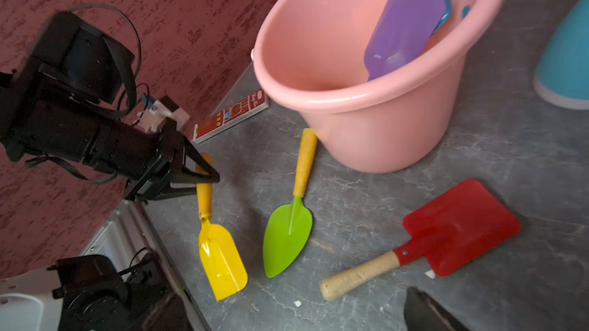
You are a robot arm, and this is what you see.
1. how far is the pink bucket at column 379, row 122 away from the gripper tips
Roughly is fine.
I'd put it at 7 inches.
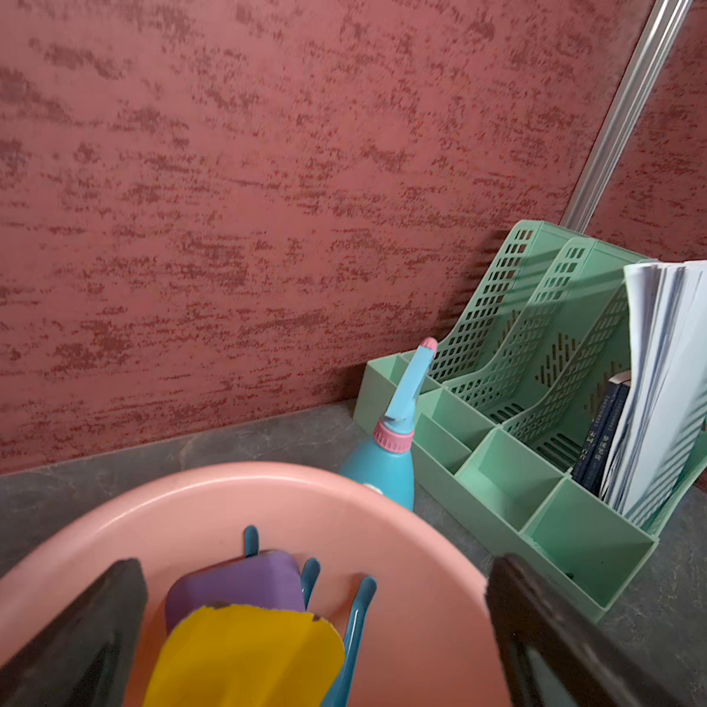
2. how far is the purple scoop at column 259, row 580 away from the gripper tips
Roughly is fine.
I'd put it at 5 inches.
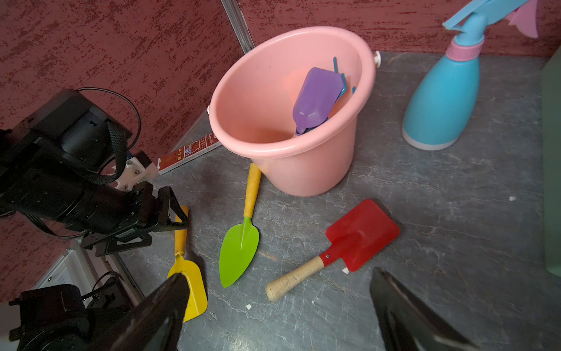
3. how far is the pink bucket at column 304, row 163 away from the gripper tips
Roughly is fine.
I'd put it at 7 inches.
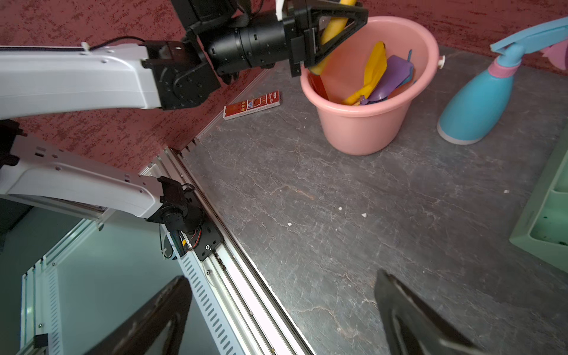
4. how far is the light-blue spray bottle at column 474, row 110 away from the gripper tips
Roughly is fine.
I'd put it at 18 inches.
